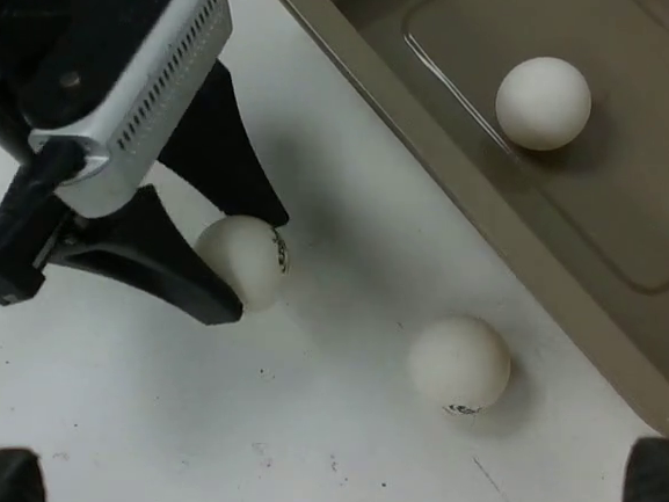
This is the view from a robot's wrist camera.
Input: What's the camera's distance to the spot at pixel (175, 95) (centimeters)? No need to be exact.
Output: 30 centimeters
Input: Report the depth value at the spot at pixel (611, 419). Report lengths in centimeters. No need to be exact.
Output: 44 centimeters
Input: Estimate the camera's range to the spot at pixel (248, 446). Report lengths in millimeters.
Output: 436 millimeters
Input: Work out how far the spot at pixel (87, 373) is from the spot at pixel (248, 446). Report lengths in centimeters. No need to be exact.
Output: 8 centimeters
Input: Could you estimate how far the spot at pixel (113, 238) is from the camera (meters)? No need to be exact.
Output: 0.34 meters
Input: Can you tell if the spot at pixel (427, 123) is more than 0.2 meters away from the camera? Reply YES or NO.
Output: YES
